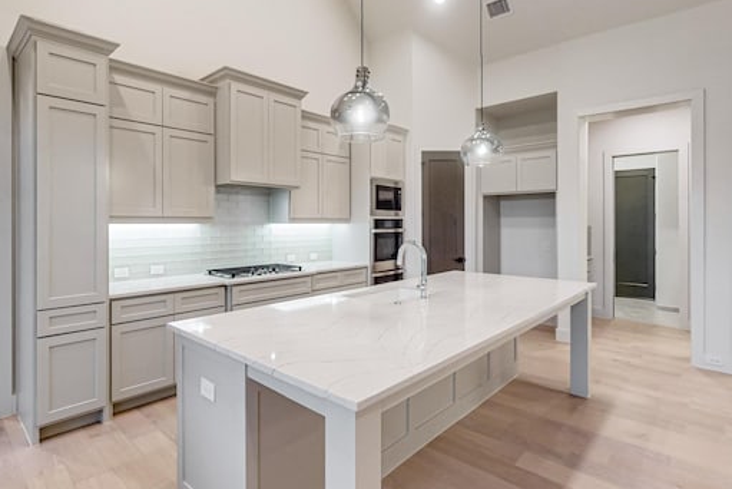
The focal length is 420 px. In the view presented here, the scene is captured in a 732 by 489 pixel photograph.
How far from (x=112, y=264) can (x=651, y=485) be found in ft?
12.4

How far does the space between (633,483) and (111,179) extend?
373 cm

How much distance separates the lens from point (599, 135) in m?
6.14

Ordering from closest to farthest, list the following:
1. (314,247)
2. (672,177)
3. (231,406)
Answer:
(231,406)
(314,247)
(672,177)

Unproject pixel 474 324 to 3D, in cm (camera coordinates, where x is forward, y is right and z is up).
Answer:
(209, 51, -38)

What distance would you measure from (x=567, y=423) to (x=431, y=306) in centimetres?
141

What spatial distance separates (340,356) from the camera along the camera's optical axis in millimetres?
1569

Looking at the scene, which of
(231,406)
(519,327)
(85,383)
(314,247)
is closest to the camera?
(231,406)

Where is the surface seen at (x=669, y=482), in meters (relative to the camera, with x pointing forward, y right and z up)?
(2.42, 1.58, -1.24)

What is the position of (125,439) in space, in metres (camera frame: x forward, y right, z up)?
(2.61, -1.53, -1.23)

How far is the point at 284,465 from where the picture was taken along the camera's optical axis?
68.7 inches

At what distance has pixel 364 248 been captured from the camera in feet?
16.1

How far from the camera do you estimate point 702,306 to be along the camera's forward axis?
4.25m

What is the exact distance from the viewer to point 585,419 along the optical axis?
3131mm

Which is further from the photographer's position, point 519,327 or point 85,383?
point 85,383

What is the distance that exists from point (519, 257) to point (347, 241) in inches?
106

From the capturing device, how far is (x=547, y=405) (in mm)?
3340

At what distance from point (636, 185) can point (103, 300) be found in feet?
22.3

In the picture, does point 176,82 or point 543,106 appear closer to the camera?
point 176,82

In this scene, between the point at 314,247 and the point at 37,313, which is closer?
the point at 37,313

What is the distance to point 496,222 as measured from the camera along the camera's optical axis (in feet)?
20.6

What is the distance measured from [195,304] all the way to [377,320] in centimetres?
179

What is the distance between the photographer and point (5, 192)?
2.65m
